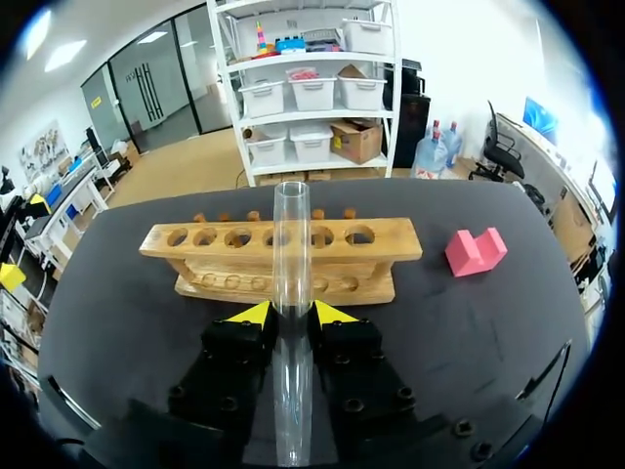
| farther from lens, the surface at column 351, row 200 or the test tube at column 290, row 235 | The surface at column 351, row 200. |
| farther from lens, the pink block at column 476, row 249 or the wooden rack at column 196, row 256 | The pink block. |
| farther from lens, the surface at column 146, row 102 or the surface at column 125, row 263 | The surface at column 146, row 102. |
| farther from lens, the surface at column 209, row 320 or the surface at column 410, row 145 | The surface at column 410, row 145. |
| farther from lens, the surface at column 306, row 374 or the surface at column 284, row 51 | The surface at column 284, row 51. |
